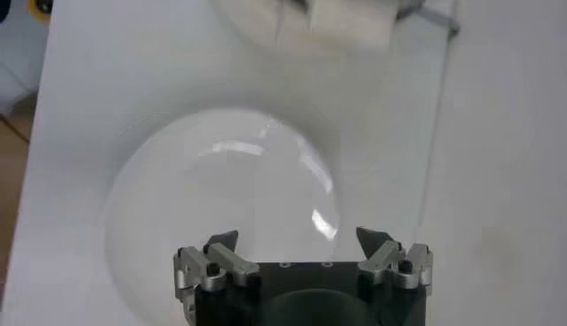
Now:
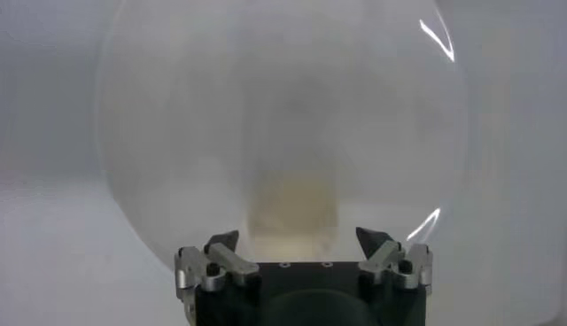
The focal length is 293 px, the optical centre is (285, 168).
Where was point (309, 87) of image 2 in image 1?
[240, 202]
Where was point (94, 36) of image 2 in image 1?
[110, 162]
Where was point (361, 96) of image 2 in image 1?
[273, 210]
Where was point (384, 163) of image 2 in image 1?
[282, 253]
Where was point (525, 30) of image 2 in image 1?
[386, 176]
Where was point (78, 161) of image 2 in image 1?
[84, 236]
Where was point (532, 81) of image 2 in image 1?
[388, 207]
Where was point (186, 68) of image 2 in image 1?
[164, 187]
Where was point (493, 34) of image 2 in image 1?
[365, 176]
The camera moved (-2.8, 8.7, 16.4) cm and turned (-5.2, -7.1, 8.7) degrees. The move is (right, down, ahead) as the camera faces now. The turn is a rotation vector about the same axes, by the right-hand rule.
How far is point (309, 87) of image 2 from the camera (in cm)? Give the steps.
Same point in image 1: (240, 202)
Lens distortion: small
Without the rotation = (240, 202) rotated by (5.2, 7.1, -8.7) degrees = (280, 179)
Shift in y = 179 - 87 = 92 px
Pixels from centre = 179 - 168 = 11 px
Depth = (focal length * move down - pixels from centre * move ahead) / shift = (293 * 8.7 - 11 * 16.4) / 92 = (2549.1 - 180.4) / 92 = 2368.7 / 92 = 25.7 cm
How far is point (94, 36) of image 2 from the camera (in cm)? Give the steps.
Same point in image 1: (110, 162)
Lens distortion: small
Without the rotation = (110, 162) rotated by (5.2, 7.1, -8.7) degrees = (155, 159)
Shift in y = 159 - 36 = 123 px
Pixels from centre = 159 - 168 = -9 px
Depth = (focal length * move down - pixels from centre * move ahead) / shift = (293 * 8.7 - (-9) * 16.4) / 123 = (2549.1 - (-147.6)) / 123 = 2696.7 / 123 = 21.9 cm
